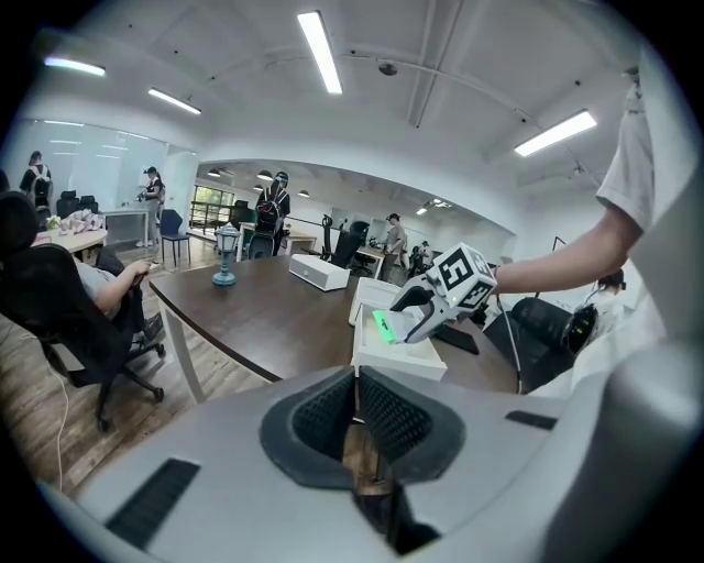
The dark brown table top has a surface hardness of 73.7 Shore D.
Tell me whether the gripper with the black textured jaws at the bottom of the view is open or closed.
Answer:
The gripper's jaws are closed or very nearly closed, with their tips together.
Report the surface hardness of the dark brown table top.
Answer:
73.7 Shore D
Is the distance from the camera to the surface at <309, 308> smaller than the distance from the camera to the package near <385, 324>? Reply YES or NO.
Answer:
NO
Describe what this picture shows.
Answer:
A wide fisheye view shows a gripper in front of a dark table with white boxes and a blue lantern-like object, in a bright office where several people are standing or sitting.
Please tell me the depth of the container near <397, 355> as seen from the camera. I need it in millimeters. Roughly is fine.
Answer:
~265 mm
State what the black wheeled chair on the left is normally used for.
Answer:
It is normally used for sitting on, usually at a desk.
